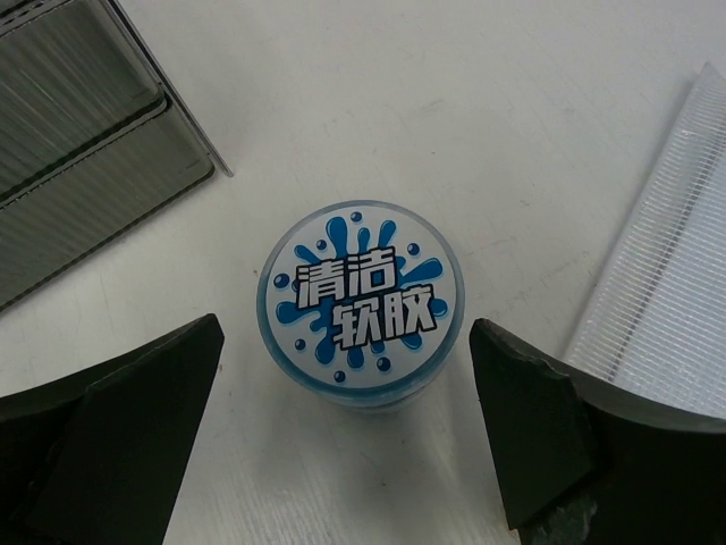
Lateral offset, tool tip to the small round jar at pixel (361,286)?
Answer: 6 mm to the right
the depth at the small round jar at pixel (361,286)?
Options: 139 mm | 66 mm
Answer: 139 mm
